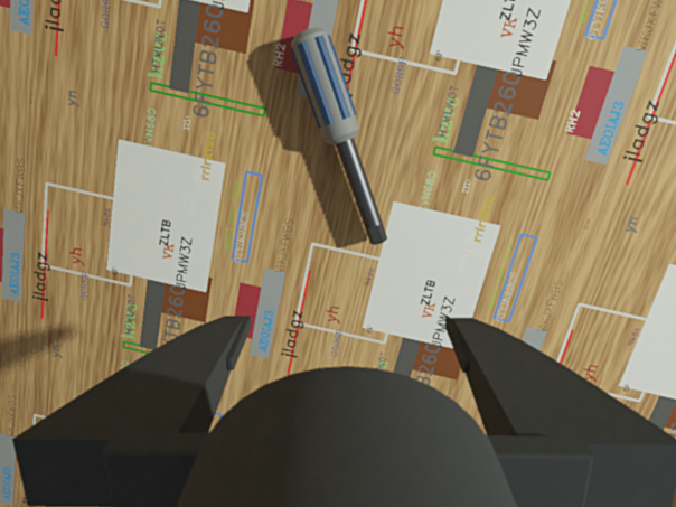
**Question:** Find the distance between the screwdriver near <336, 118> and the camera. Spell it out.
**Answer:** twenty-five centimetres

**Question:** What depth would a depth sensor at the camera report for point <485, 57>? Spell it out.
**Answer:** twenty-six centimetres

**Question:** Tell me how far into the scene point <204, 271> sits, measured from the camera. Spell it out.
**Answer:** thirty centimetres

**Question:** Point <130, 290> or point <658, 69>: which one is nearer the camera?
**Answer:** point <658, 69>

